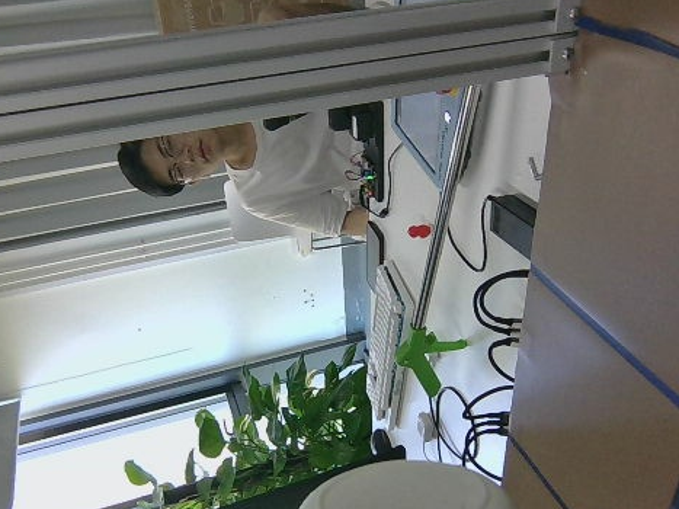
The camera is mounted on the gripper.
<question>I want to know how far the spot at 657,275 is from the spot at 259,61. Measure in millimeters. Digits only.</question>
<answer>336</answer>
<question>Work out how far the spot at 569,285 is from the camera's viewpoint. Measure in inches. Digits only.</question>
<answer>24.9</answer>
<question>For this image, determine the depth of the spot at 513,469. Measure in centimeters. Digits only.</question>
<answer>82.3</answer>
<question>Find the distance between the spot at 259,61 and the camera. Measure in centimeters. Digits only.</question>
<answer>47.1</answer>
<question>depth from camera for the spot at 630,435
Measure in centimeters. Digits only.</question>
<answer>58.6</answer>
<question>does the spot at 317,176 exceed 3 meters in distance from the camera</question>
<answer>No.</answer>
